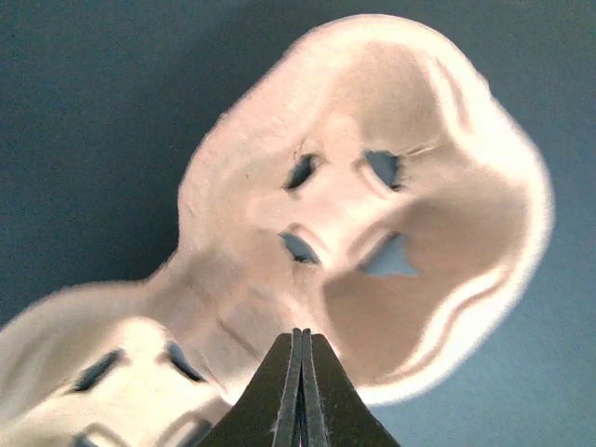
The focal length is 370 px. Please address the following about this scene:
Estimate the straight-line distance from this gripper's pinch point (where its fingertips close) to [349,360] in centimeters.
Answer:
3.7

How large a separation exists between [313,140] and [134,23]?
76 millimetres

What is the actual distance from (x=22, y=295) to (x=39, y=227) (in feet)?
0.085

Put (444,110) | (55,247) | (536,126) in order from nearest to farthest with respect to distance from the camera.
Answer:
(444,110) < (55,247) < (536,126)

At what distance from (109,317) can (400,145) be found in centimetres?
11.2

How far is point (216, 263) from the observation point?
0.109 meters

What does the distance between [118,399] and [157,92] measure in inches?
4.55

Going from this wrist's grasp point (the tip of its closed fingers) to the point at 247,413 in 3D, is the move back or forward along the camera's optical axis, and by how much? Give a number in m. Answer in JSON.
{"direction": "back", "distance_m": 0.039}

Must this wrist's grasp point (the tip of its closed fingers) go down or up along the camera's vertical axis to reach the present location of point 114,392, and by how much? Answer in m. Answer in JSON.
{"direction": "down", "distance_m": 0.030}

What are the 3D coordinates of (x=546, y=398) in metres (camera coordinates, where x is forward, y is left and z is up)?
(0.186, -0.127, -0.089)

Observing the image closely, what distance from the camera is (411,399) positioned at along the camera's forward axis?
0.169 metres

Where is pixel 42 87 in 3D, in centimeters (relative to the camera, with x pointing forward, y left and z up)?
(12.5, 8.9, 4.8)

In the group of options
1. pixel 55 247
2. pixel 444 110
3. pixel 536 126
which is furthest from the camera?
pixel 536 126

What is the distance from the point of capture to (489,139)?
0.366 ft

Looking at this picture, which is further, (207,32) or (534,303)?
(534,303)

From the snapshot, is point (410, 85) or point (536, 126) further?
point (536, 126)

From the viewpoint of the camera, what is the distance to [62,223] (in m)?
0.131

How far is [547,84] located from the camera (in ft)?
0.541

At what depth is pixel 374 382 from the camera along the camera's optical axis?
4.69 inches

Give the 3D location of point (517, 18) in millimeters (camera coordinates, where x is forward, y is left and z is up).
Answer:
(158, -95, 91)

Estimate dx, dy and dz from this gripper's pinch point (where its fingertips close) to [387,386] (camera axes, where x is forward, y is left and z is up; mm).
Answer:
(22, -28, -19)

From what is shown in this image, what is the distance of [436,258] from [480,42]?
97mm

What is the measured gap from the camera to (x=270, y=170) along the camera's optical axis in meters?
0.123

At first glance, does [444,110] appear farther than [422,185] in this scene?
No

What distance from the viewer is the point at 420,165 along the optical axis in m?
0.133

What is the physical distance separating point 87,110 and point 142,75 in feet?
0.076

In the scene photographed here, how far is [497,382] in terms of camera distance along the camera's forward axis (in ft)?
0.585
